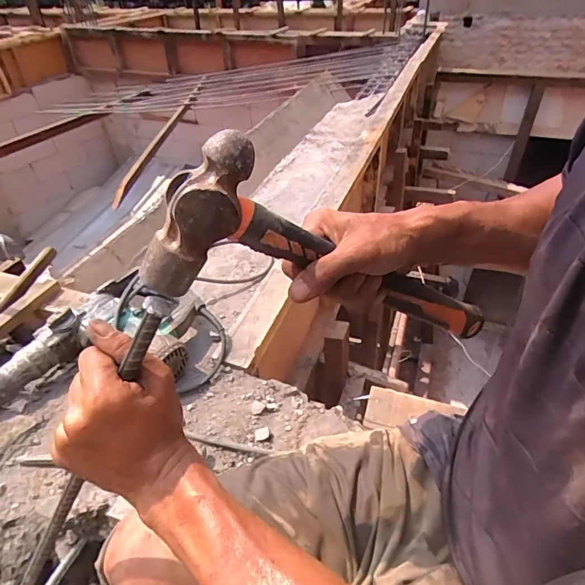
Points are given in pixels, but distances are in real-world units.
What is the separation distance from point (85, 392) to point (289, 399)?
43.3cm

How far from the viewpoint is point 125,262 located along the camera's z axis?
1.16 meters

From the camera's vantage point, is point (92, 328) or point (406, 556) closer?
point (92, 328)

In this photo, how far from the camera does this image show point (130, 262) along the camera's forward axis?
45.99 inches

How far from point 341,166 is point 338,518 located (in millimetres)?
1086

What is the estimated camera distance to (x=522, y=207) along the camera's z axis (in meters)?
0.39

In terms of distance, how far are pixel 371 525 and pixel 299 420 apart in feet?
0.83

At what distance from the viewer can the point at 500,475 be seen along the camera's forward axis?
31.6cm

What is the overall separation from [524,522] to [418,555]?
0.431ft

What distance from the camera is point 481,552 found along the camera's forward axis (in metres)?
0.32

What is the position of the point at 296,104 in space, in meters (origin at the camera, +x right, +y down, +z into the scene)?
(0.018, -0.928, 2.090)

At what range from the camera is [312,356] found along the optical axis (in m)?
1.19

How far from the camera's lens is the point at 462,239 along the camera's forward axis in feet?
1.25

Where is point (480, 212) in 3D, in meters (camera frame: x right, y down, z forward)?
(0.171, -0.073, 0.385)

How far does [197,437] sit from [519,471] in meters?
0.46

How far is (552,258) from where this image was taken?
0.867 feet

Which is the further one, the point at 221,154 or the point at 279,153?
the point at 279,153

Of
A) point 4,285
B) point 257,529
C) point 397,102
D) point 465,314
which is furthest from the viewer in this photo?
point 397,102

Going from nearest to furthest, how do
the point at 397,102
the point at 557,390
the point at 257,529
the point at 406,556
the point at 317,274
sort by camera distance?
the point at 557,390 → the point at 257,529 → the point at 317,274 → the point at 406,556 → the point at 397,102

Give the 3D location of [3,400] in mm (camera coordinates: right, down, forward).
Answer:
(-451, 168, 658)

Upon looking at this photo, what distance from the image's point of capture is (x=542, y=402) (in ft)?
0.88

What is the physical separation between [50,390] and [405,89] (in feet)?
6.28

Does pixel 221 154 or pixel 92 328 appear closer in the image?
pixel 221 154
